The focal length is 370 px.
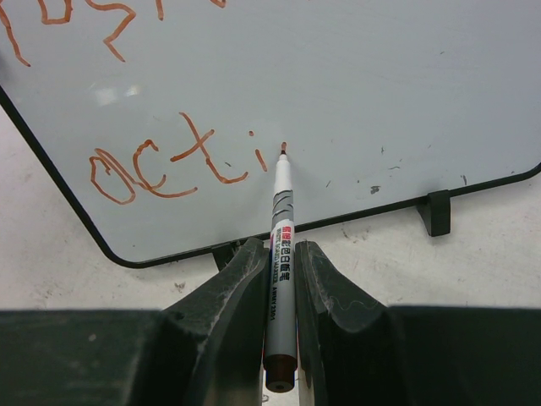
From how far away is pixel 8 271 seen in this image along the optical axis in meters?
0.304

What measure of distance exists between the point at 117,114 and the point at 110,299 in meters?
0.145

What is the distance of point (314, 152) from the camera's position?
0.212 m

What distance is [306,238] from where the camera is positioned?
0.265m

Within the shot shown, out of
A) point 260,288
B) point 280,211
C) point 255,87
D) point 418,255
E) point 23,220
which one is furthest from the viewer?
point 23,220

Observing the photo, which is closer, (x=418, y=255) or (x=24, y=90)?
(x=24, y=90)

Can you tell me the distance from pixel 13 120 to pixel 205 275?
148 millimetres

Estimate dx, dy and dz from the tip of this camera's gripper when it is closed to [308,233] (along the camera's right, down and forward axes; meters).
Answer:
(0.023, 0.004, 0.118)

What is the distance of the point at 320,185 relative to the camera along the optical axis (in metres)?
0.224

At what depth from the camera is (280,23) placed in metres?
0.173

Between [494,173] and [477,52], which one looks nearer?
[477,52]

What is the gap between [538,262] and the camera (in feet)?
0.742

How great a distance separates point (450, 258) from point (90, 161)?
0.232 m

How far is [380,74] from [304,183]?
0.247 ft

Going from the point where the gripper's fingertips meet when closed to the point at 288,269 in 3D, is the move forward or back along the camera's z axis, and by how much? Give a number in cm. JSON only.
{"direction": "back", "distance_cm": 2.1}

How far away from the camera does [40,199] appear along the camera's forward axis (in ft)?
1.089

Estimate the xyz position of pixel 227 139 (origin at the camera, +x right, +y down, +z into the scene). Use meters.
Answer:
(-0.024, -0.035, 0.208)

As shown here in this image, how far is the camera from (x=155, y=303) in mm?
267

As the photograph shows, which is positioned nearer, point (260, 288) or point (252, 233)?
point (260, 288)

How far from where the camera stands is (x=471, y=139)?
20.8cm

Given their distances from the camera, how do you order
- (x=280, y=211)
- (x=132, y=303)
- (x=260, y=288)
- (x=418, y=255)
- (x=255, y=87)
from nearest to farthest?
1. (x=260, y=288)
2. (x=280, y=211)
3. (x=255, y=87)
4. (x=418, y=255)
5. (x=132, y=303)

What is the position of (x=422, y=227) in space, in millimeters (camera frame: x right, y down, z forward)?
(107, 17, 252)

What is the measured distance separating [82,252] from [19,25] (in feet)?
0.581

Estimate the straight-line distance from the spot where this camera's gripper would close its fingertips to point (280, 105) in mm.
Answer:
84

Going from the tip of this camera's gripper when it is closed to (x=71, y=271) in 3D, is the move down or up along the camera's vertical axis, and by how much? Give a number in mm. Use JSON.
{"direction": "down", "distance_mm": 35}

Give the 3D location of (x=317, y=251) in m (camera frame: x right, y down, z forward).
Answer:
(0.016, 0.017, 0.124)

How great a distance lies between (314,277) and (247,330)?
1.18 inches
